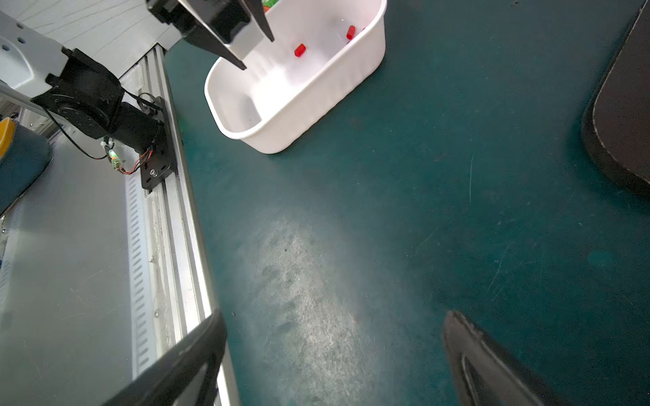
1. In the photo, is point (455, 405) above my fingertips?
no
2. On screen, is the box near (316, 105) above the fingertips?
yes
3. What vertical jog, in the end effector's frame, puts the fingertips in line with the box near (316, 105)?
up: 0.058 m
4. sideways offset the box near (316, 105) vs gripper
left: 0.019 m
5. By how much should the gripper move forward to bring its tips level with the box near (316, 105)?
0.241 m
